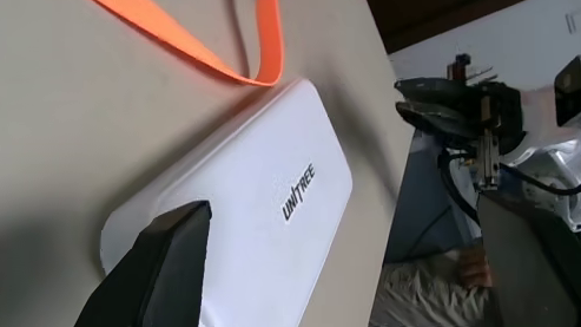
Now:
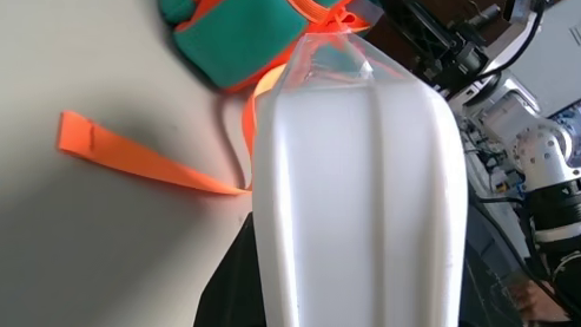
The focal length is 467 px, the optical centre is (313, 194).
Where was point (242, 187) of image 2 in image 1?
[245, 76]
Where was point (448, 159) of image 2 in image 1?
moved
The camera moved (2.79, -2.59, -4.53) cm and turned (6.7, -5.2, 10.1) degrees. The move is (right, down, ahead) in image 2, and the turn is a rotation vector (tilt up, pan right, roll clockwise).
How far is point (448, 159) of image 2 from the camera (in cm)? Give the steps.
In image 1: it moved, so can't triangulate
Estimated depth ≈ 6.5 cm
